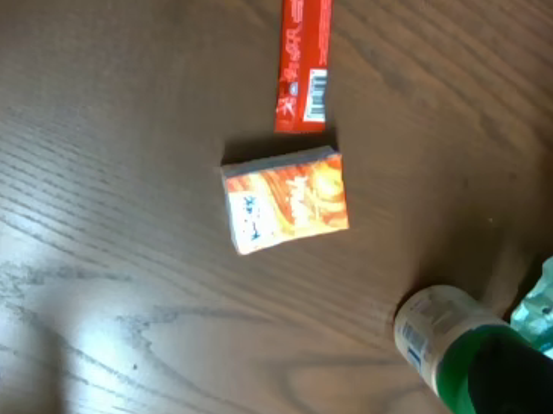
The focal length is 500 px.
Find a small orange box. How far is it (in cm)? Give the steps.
Pixel: (287, 193)
Endpoints: (229, 211), (344, 189)
Size in the image = √((344 - 229)² + (211 - 189)²) = 117 px
True size ≈ 7.2 cm
Depth = focal length × true size / size in the image = 500 × 7.2 / 117 = 30.8 cm
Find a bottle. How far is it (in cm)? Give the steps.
Pixel: (445, 323)
Endpoints: (429, 384), (485, 309)
Size in the image = √((485 - 429)² + (384 - 309)²) = 94 px
True size ≈ 6.2 cm
Depth = focal length × true size / size in the image = 500 × 6.2 / 94 = 33.0 cm
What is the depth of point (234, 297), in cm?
34.5
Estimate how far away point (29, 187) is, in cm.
30.0
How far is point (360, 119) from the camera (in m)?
0.327
